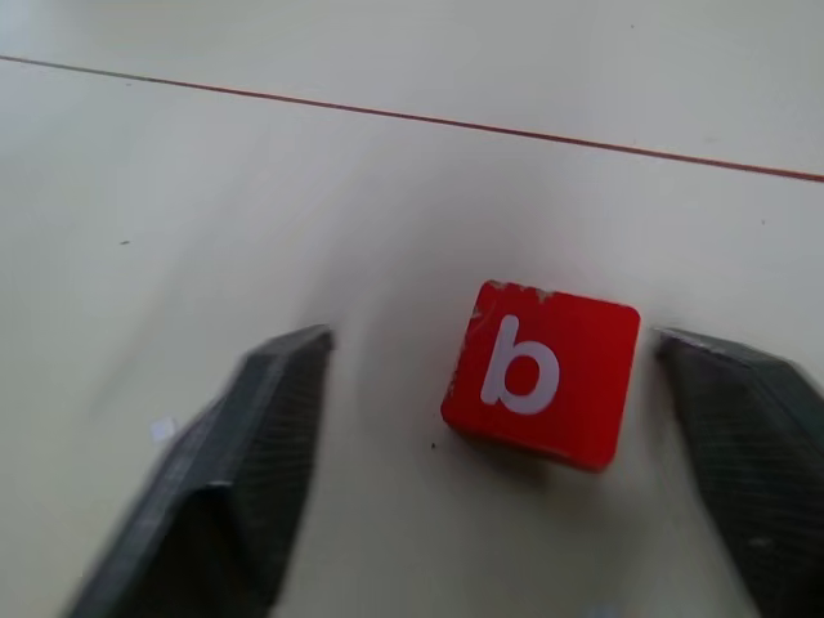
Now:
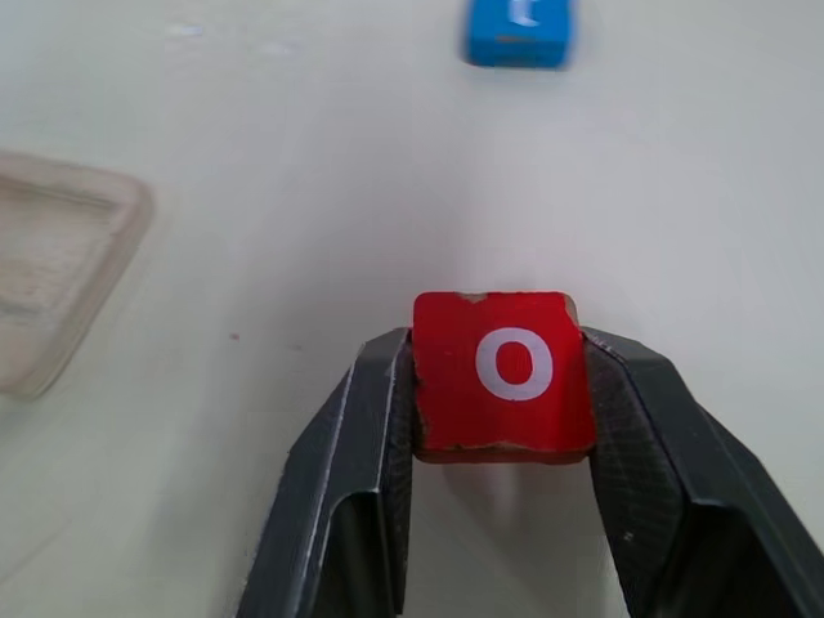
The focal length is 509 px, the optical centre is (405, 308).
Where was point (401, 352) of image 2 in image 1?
on the gripper
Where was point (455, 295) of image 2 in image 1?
moved
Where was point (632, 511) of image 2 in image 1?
on the gripper
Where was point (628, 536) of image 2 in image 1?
on the gripper
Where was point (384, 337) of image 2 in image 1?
moved
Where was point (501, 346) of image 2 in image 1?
moved
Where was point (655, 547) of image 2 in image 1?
on the gripper
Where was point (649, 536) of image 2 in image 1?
on the gripper
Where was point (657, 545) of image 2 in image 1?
on the gripper
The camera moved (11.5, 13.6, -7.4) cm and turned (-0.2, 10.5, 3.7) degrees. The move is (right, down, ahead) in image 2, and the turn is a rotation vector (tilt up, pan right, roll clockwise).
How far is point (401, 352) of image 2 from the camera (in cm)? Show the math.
Match in image 1: it moves with the camera, so can't triangulate
Depth by eye ~ 8.9 cm
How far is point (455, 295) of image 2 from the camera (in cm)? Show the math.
Match in image 1: it moved, so can't triangulate
Depth by eye ~ 10.1 cm
